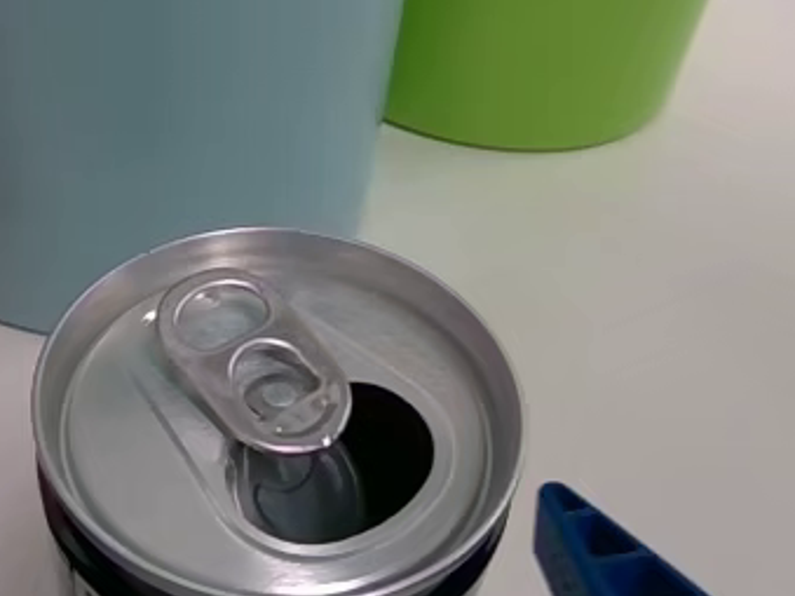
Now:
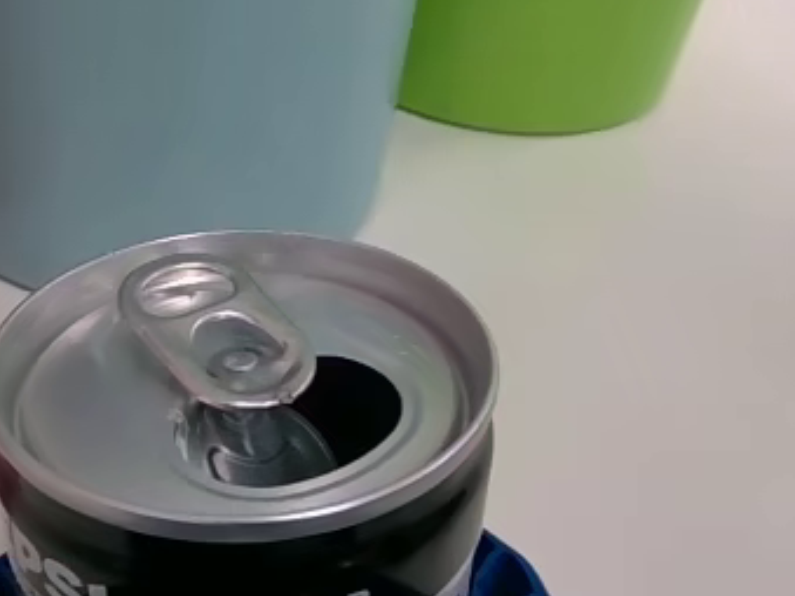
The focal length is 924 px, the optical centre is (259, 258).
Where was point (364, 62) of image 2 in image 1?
[347, 78]
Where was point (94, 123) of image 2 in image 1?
[60, 144]
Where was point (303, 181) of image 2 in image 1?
[284, 204]
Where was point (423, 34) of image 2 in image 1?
[413, 46]
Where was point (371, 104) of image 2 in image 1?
[356, 122]
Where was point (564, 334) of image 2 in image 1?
[559, 363]
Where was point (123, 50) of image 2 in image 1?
[87, 68]
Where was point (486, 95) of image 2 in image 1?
[480, 109]
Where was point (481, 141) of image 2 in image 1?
[475, 158]
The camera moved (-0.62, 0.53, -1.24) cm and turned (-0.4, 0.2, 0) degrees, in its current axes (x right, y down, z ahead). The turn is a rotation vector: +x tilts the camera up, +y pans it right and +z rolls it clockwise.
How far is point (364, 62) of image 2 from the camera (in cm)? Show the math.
In image 1: (347, 78)
Lens distortion: small
Without the rotation = (347, 78) rotated by (0.4, -0.2, 0) degrees = (344, 71)
Shift in x = 344 - 364 = -20 px
Pixels from centre = 344 - 259 = 85 px
Depth = (focal length × move right - pixels from centre × move ahead) / shift = (924 × (-0.62) - 85 × (-1.24)) / (-20) = (-572.88 - (-105.4)) / (-20) = -467.48 / (-20) = 23.4 cm
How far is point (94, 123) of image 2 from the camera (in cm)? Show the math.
In image 1: (60, 144)
Lens distortion: small
Without the rotation = (60, 144) rotated by (0.4, -0.2, 0) degrees = (56, 137)
Shift in x = 56 - 94 = -38 px
Pixels from centre = 56 - 259 = -203 px
Depth = (focal length × move right - pixels from centre × move ahead) / shift = (924 × (-0.62) - (-203) × (-1.24)) / (-38) = (-572.88 - 251.72) / (-38) = -824.6 / (-38) = 21.7 cm
